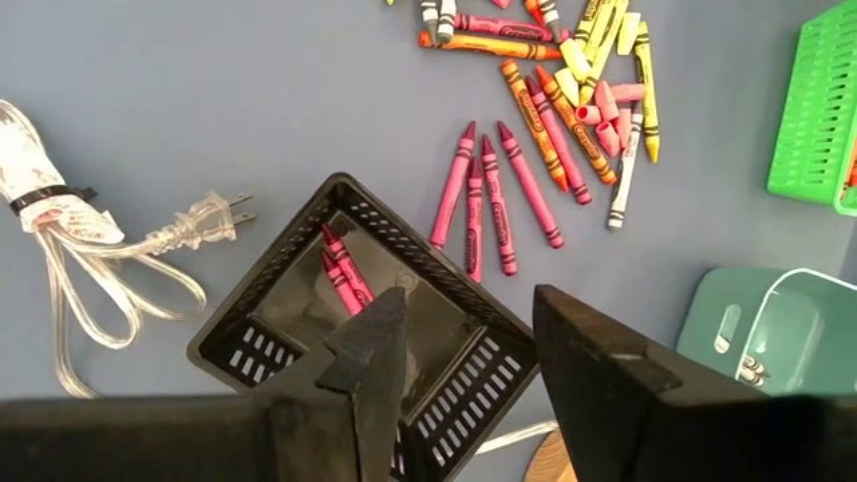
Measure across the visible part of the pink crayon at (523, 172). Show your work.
Actual size ~ 9.1 cm
Edge pixels: (499, 122), (559, 247)
Apparent size = sqrt((559 - 499)**2 + (247 - 122)**2) = 139 px
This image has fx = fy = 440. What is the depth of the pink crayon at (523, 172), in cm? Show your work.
Distance = focal length * actual size / apparent size = 440 * 9.1 / 139 = 28.8 cm
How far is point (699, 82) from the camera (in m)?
0.31
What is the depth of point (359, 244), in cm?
26.3
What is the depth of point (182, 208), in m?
0.24
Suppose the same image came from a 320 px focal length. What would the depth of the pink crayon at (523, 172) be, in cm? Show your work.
Distance = focal length * actual size / apparent size = 320 * 9.1 / 139 = 20.9 cm
